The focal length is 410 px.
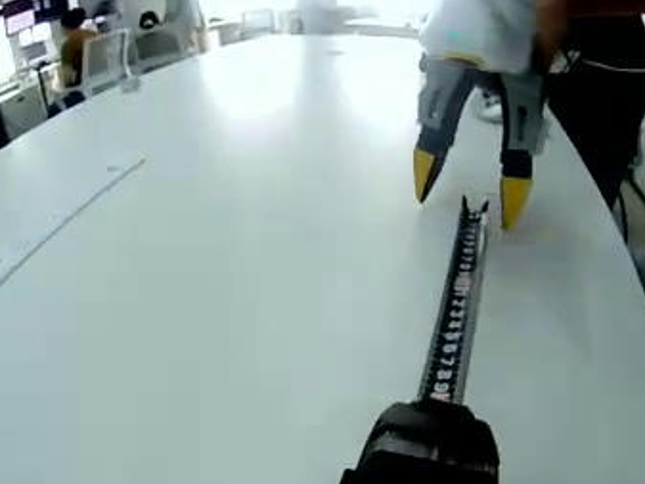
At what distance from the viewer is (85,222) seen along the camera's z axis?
0.385 metres

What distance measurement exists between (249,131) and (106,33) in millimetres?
2800

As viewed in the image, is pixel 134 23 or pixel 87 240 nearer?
pixel 87 240

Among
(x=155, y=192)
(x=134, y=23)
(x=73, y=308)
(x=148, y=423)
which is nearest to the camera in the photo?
(x=148, y=423)

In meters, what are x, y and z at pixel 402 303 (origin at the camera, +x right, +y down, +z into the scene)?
(0.053, 0.040, 0.265)

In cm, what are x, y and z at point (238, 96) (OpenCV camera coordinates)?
(-16.4, -28.6, 74.9)

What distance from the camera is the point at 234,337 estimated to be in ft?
0.805

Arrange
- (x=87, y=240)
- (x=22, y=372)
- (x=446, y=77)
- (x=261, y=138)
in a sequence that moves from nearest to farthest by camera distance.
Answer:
(x=22, y=372) → (x=446, y=77) → (x=87, y=240) → (x=261, y=138)

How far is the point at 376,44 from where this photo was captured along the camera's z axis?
1.398 m

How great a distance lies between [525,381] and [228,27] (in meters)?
5.523

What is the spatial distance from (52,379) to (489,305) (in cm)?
30.3

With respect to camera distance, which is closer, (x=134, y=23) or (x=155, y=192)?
(x=155, y=192)

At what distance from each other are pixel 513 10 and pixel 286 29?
527.8cm

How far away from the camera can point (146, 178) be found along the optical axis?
1.501 feet

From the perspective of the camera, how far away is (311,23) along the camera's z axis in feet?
15.304

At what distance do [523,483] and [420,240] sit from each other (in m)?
0.207

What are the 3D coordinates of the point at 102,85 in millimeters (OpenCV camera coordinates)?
(-1639, -1252, 2598)

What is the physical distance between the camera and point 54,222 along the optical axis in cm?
39.6

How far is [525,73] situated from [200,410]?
1.018 ft

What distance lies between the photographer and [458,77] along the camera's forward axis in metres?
0.298

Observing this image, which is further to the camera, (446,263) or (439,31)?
(446,263)

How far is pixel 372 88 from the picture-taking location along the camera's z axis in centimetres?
76.8

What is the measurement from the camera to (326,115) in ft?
2.009
